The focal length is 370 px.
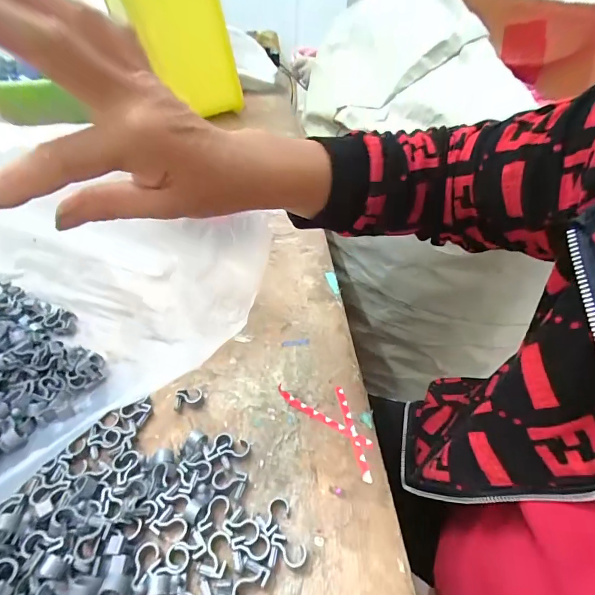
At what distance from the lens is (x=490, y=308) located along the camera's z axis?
584 millimetres

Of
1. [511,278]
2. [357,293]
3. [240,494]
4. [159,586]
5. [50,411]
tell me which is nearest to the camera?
[159,586]

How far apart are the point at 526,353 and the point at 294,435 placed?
0.610 ft

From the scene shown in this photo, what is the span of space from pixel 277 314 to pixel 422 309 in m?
0.291

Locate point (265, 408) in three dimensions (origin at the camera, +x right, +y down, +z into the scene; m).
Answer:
(-0.029, 0.100, 0.334)

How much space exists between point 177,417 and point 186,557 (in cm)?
11.1

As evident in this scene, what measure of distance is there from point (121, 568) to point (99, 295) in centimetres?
28.0

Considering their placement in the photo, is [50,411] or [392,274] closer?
[50,411]

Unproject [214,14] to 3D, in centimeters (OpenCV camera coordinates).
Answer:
(-16.1, -54.6, 72.1)

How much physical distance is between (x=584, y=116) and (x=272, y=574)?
344 millimetres

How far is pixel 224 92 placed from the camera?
0.927m

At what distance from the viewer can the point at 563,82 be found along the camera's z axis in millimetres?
830

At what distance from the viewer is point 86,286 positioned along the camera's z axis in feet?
1.430

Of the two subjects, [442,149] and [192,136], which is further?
[442,149]

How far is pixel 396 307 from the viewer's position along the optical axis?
629 mm

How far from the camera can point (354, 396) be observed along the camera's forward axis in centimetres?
34.4

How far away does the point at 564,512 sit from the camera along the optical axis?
0.221 metres

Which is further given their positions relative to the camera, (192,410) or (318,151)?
(192,410)

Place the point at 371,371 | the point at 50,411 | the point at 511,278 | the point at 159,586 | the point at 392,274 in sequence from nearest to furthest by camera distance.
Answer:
the point at 159,586 < the point at 50,411 < the point at 511,278 < the point at 392,274 < the point at 371,371

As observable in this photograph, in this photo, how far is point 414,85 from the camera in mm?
562

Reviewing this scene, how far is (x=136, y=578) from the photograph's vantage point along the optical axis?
0.236m

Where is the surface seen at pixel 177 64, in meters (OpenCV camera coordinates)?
(-0.274, -0.532, 0.853)

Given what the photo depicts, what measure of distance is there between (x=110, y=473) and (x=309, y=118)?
62.2cm
